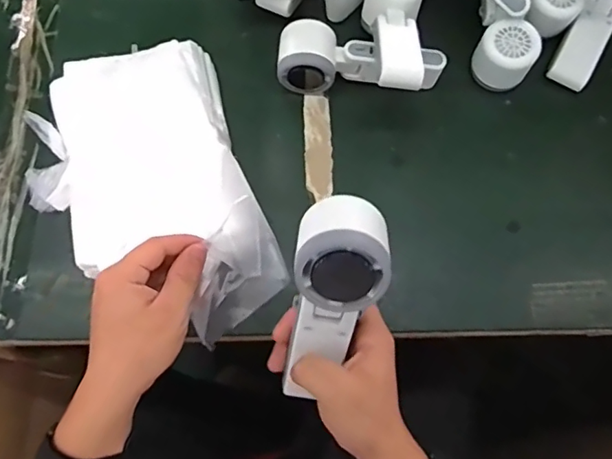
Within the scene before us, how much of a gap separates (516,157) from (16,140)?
517 millimetres

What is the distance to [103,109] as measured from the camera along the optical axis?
0.50 m

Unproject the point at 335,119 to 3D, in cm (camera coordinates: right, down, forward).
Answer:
(3.0, -11.4, 54.2)

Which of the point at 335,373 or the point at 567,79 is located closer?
the point at 335,373

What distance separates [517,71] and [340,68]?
0.591ft

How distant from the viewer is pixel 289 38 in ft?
1.73

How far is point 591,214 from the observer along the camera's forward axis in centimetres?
54.3

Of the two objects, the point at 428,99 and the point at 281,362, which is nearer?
the point at 281,362

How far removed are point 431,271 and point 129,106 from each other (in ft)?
1.08

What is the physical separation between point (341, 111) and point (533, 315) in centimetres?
27.3

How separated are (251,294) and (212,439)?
357 millimetres

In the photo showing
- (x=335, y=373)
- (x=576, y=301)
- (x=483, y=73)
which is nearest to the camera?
(x=335, y=373)

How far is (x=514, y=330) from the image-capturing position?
485 millimetres

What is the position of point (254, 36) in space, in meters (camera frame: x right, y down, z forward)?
(-0.058, -0.215, 0.584)

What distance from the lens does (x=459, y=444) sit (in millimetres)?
699

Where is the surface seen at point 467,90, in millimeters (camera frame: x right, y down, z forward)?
(176, -152, 572)

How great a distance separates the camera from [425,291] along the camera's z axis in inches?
19.20

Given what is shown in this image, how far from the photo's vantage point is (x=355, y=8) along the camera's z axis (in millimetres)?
578

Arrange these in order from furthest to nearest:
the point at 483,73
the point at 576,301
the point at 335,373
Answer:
1. the point at 483,73
2. the point at 576,301
3. the point at 335,373

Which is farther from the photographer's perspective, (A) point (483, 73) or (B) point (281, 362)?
(A) point (483, 73)

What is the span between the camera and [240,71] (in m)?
0.58

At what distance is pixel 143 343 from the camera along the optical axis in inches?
14.16

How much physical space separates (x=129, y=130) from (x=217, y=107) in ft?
0.29
